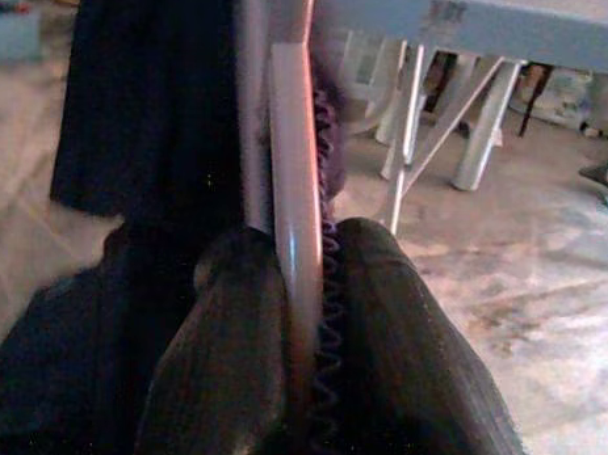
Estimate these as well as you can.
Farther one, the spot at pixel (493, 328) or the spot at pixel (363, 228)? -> the spot at pixel (493, 328)
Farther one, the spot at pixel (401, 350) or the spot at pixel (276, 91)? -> the spot at pixel (276, 91)
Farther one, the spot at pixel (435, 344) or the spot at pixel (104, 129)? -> the spot at pixel (104, 129)
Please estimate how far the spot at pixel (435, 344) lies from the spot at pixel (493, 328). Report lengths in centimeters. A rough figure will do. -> 120 cm
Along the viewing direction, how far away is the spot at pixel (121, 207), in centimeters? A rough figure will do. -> 19 cm
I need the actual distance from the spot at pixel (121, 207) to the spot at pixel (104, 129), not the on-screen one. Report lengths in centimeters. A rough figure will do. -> 3 cm
